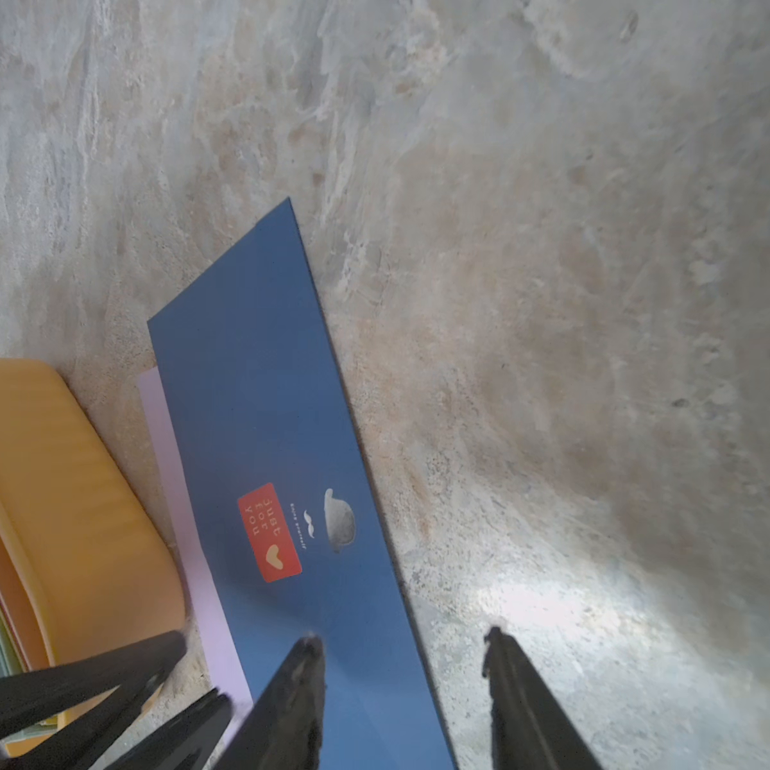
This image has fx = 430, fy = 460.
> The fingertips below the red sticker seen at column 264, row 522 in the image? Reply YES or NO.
YES.
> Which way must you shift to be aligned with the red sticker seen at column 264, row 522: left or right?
Left, judging by the image.
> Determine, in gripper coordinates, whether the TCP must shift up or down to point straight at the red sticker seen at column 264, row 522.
The gripper should go down.
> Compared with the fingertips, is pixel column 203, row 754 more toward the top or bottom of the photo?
Pixel column 203, row 754 is nearer the bottom of the photo than the fingertips.
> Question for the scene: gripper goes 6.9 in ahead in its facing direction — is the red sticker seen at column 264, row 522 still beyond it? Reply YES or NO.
NO
